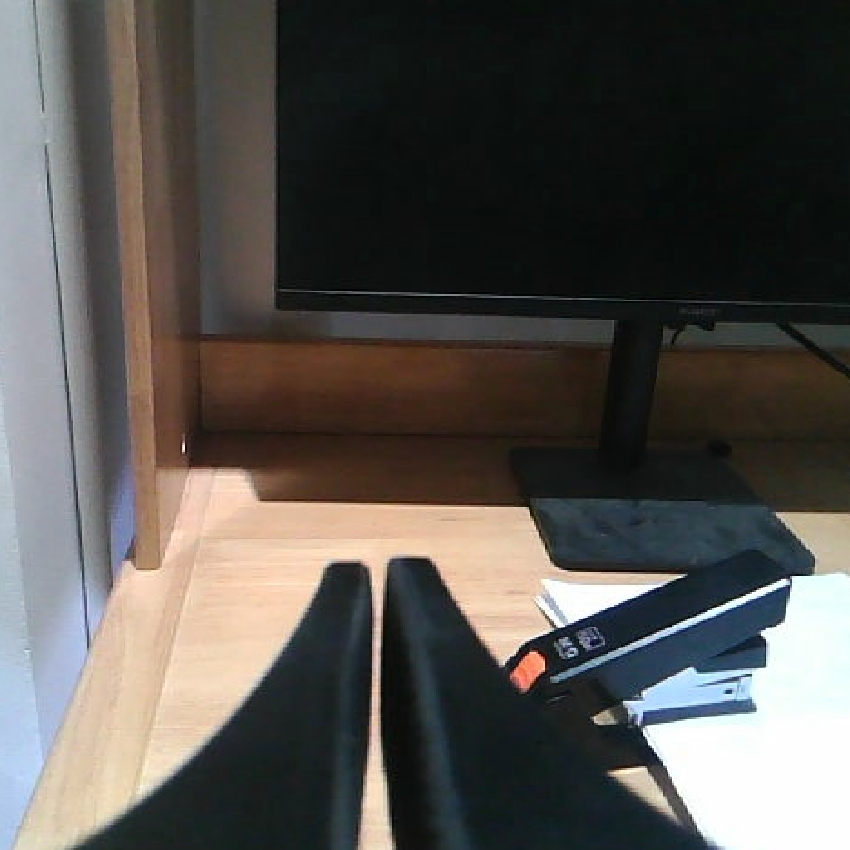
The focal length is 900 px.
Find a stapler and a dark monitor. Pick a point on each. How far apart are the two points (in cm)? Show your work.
Stapler: pixel (674, 652), depth ~ 40.7 cm
Dark monitor: pixel (645, 164), depth ~ 54.1 cm
Offset in the image plane ~ 25.7 cm
Depth offset = 54.1 - 40.7 = 13.4 cm
Straight-line distance = sqrt(offset in the image plane**2 + depth offset**2) = sqrt(25.7**2 + 13.4**2) = 29.0 cm
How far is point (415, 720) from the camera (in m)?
0.08
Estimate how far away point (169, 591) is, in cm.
51.1
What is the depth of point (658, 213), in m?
0.55
